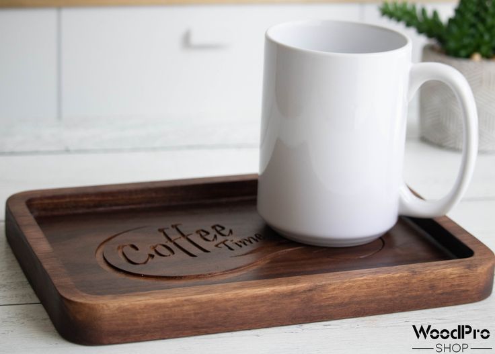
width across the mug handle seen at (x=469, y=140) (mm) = 48
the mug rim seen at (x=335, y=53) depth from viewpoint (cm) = 69.6
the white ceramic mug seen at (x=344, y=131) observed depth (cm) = 70.1
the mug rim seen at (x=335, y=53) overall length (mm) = 85
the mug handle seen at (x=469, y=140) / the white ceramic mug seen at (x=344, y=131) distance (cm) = 7.6
